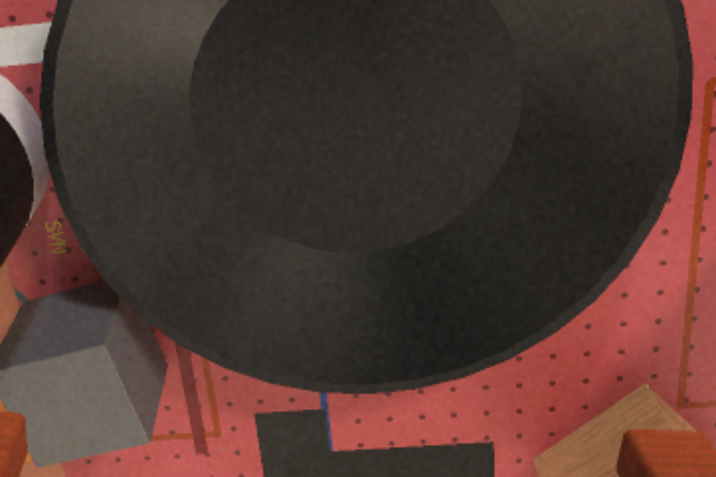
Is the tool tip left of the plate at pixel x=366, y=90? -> Yes
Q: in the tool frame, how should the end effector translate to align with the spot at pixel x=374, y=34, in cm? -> 1.9 right / 3.3 up
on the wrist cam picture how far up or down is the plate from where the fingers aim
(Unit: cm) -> 1.9 up
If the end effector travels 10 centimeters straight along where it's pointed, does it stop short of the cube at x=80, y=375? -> No
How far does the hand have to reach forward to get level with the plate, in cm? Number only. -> 10.0
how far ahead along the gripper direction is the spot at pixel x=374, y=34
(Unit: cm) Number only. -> 10.0
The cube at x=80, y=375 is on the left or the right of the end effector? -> left
